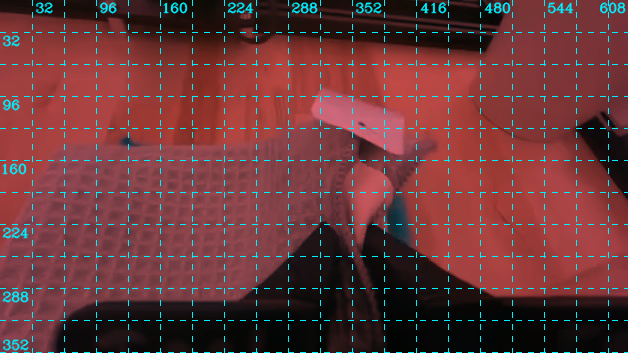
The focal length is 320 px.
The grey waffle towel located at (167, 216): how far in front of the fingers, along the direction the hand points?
Approx. 5.5 centimeters
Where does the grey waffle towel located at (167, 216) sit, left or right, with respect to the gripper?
Left
